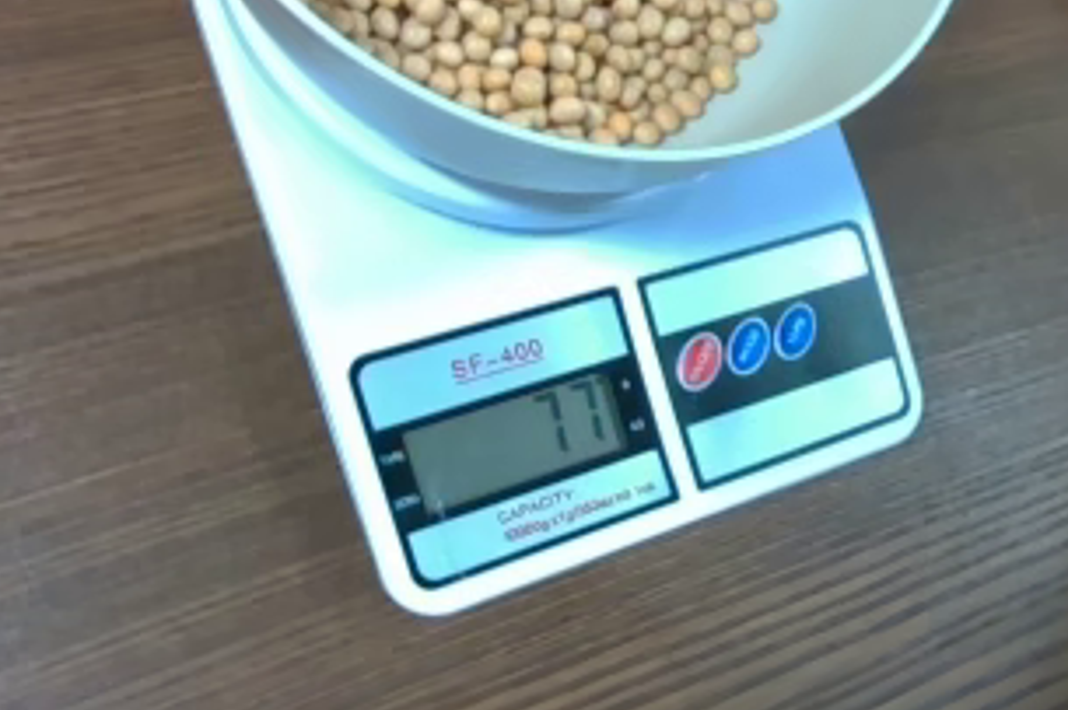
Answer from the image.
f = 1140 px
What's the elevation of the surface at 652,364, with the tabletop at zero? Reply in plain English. Relative to the tabletop, the height of the surface at 652,364 is 1.9 centimeters.
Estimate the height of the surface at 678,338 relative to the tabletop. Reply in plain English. Measured up from the tabletop, the surface at 678,338 is at 1.9 centimeters.
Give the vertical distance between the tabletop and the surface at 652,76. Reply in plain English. Measured up from the tabletop, the surface at 652,76 is at 4.6 centimeters.
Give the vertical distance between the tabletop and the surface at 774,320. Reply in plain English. The surface at 774,320 is 1.9 centimeters above the tabletop.
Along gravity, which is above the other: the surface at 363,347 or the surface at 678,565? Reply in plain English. The one that's higher is the surface at 363,347.
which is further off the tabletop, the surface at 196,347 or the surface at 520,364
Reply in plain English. The one that's higher is the surface at 520,364.
